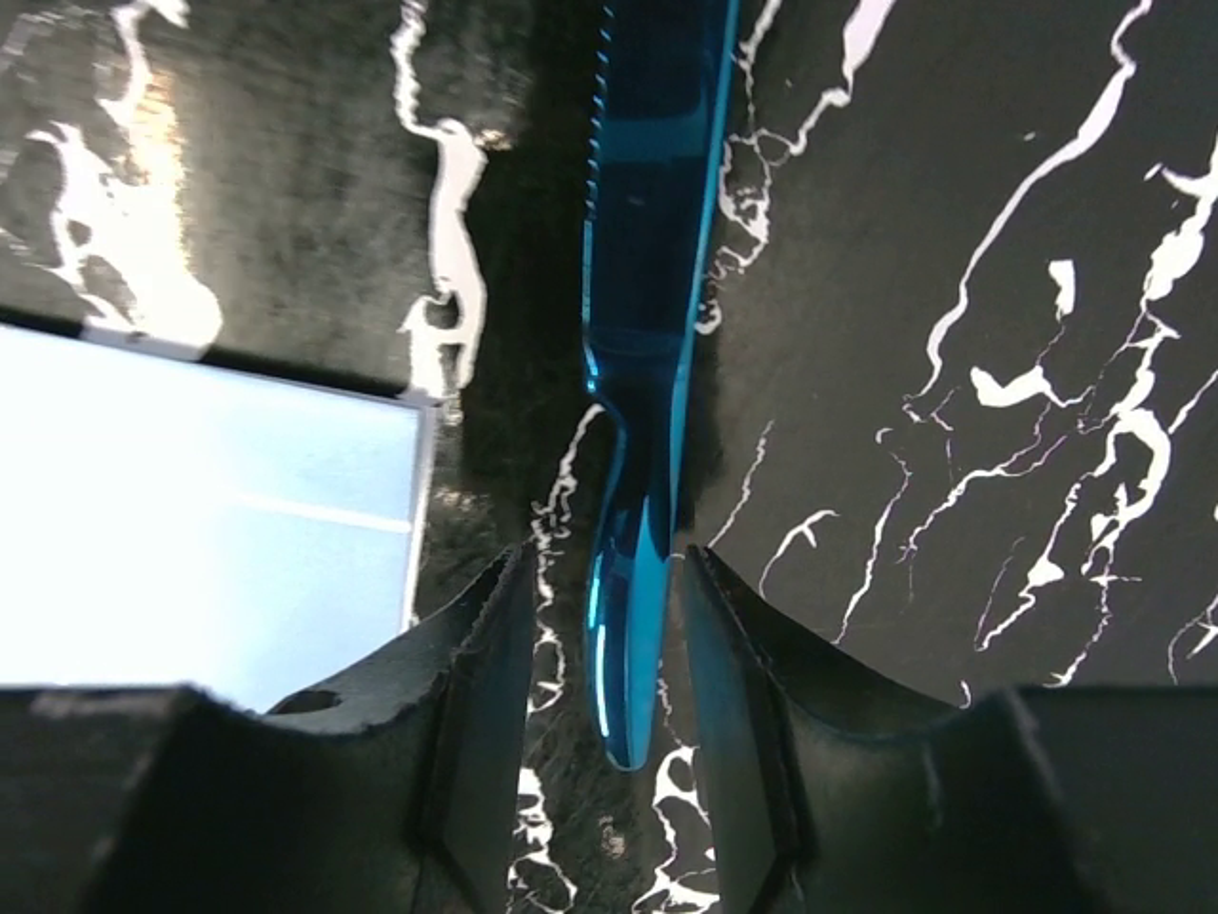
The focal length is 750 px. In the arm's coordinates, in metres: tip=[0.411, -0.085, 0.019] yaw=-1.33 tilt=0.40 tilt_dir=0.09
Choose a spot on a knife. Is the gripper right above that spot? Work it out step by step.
Knife: at (667, 48)
Going straight down, the gripper lands at: (606, 551)
Error right in the image ≈ 0.011 m
Error up in the image ≈ 0.090 m
Image right, in the arm's axes = (cos(yaw), sin(yaw)) = (cos(-1.33), sin(-1.33)) = (0.238, -0.971)
Image up, in the arm's axes = (-sin(yaw), cos(yaw)) = (0.971, 0.238)
Move = error right · image right + error up · image up = 0.011 · (0.238, -0.971) + 0.090 · (0.971, 0.238) = (0.090, 0.011) m
Goal = tip + move = (0.411, -0.085) + (0.090, 0.011) = (0.501, -0.074) m
Length of the move = √(0.090² + 0.011²) = 0.091 m
Lined up (within 0.02 m)? 0.091 ≥ 0.02, so no
